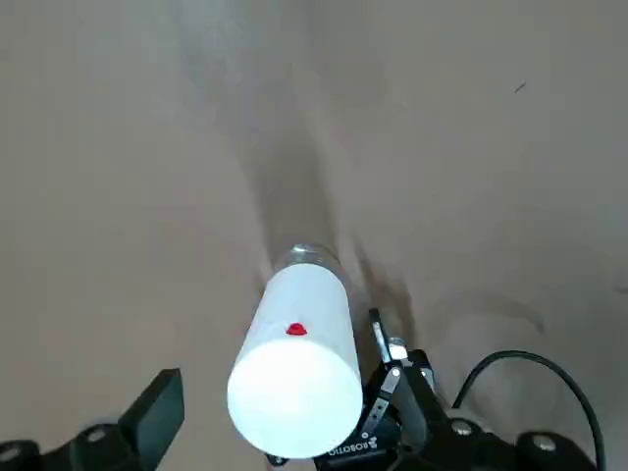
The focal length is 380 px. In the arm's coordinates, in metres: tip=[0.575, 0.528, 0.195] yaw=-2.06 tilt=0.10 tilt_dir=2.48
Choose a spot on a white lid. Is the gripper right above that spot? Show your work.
White lid: pixel (295, 352)
Where the gripper would land: (294, 370)
Offset right in the picture ≈ 0.001 m
Offset up in the picture ≈ 0.011 m
Picture right, in the arm's axes = (cos(yaw), sin(yaw)) = (cos(-2.06), sin(-2.06)) = (-0.470, -0.883)
Picture up, in the arm's axes = (-sin(yaw), cos(yaw)) = (0.883, -0.470)
Move = offset right × picture right + offset up × picture up = 0.001 × (-0.470, -0.883) + 0.011 × (0.883, -0.470) = (0.009, -0.006) m
Target = tip + move = (0.575, 0.528) + (0.009, -0.006) = (0.584, 0.522) m
Distance to move = √(0.009² + (-0.006)²) = 0.011 m
Lined up (within 0.02 m)? 0.011 < 0.02, so yes
